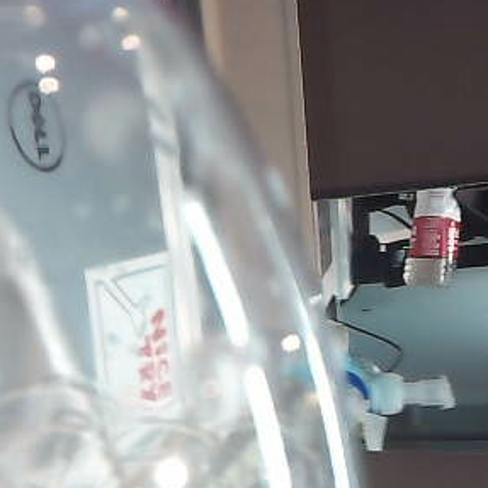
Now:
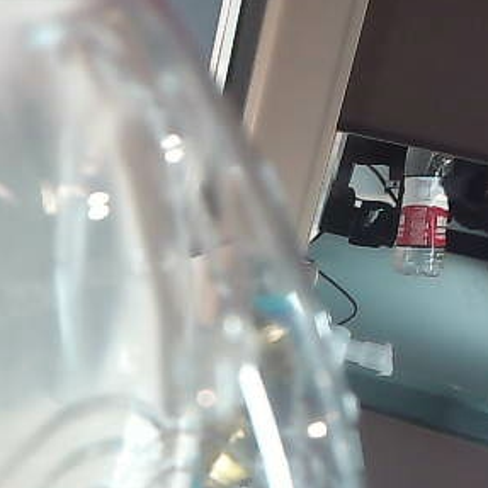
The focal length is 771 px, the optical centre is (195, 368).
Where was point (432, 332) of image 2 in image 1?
out of view
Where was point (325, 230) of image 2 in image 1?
[358, 283]
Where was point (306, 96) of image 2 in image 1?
[298, 169]
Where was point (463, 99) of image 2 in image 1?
[448, 122]
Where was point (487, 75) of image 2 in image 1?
[463, 93]
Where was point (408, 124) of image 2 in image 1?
[404, 162]
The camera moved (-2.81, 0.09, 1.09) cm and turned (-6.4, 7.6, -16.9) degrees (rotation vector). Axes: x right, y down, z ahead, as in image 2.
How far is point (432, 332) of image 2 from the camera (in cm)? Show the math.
Match in image 1: out of view, so can't triangulate
Estimated depth ≈ 57.8 cm
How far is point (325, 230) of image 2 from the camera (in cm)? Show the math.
Match in image 1: (358, 283)
Lens distortion: small
Corrected for the turn = (358, 283) rotated by (6.4, -7.6, 16.9) degrees = (286, 235)
Disparity in x = 286 - 325 = -39 px
Pixels from centre = 286 - 195 = 91 px
Depth = (focal length × move right - pixels from centre × move ahead) / disparity = (771 × (-2.81) - 91 × 1.09) / (-39) = (-2166.51 - 99.19) / (-39) = -2265.7 / (-39) = 58.1 cm
